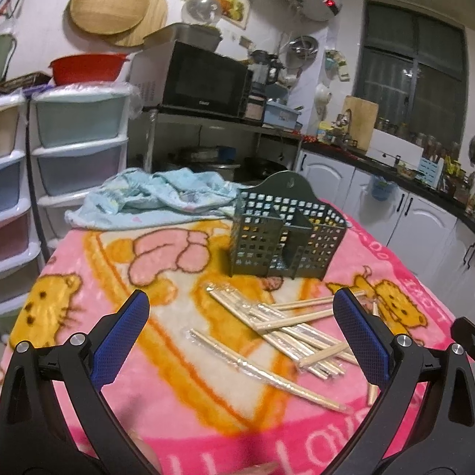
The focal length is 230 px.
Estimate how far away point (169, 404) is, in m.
0.160
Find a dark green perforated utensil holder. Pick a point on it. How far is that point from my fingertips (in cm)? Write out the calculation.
Where the fingertips would meet: pixel (237, 291), depth ≈ 13.1 cm
Dark green perforated utensil holder: pixel (285, 233), depth ≈ 34.7 cm
Ahead = object depth - fingertip depth = 34.7 - 13.1 = 21.6 cm
Right of the fingertips ≈ 7.5 cm
Down from the fingertips ≈ -3.4 cm
Straight-line distance = √(ahead² + right² + down²) = √(21.6² + 7.5² + (-3.4)²) = 23.1 cm
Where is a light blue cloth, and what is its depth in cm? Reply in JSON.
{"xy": [135, 198], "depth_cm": 43.8}
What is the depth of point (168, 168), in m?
1.023
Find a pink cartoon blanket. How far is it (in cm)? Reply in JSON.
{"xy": [210, 419], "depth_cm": 15.4}
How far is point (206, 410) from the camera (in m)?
0.162
